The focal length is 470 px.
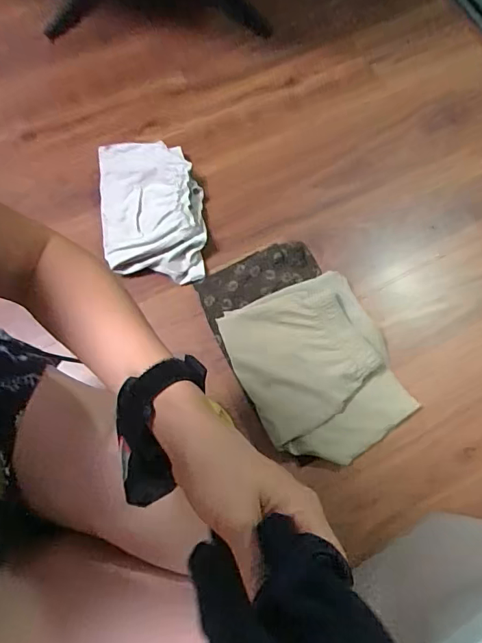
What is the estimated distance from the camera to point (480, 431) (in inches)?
34.25

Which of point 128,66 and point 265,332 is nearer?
point 265,332

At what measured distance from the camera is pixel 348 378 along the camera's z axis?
0.806 m

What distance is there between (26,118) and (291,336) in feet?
2.510

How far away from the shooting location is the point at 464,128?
3.688ft

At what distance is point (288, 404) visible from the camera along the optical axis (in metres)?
0.802

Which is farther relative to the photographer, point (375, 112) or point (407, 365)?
point (375, 112)

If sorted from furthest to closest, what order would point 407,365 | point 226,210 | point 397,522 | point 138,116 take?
point 138,116 → point 226,210 → point 407,365 → point 397,522

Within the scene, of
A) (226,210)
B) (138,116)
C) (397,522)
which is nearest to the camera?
(397,522)

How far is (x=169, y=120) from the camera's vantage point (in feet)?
3.570

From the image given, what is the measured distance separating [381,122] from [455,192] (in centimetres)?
23.8

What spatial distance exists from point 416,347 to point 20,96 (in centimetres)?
101.5

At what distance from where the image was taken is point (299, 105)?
106.1cm

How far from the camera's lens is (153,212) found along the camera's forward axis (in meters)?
0.921

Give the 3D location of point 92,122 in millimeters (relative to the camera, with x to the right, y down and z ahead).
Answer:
(-337, -450, 1055)

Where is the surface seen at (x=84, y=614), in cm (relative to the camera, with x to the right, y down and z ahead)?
(-13.2, 24.7, 39.4)

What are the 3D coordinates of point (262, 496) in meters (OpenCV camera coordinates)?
(0.012, 0.096, 0.255)

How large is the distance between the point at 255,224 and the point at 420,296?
37.7 centimetres

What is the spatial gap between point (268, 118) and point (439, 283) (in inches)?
20.32

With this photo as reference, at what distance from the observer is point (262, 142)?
1021mm

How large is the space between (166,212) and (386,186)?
50.0 cm

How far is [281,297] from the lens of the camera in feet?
2.816
